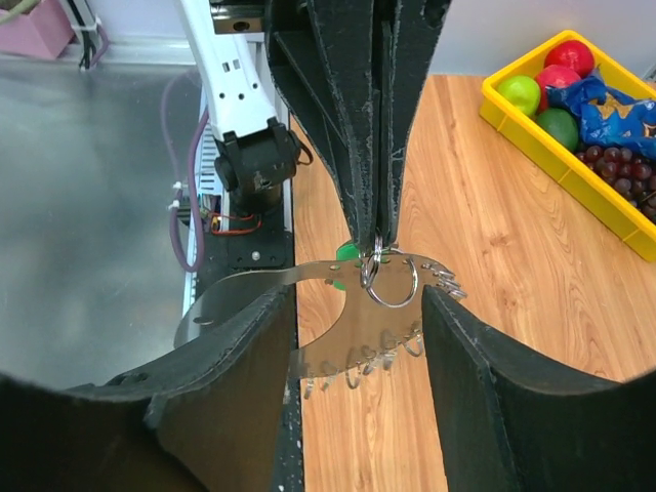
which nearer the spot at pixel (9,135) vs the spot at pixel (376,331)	spot at pixel (376,331)
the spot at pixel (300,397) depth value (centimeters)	49.2
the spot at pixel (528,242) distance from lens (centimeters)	59.9
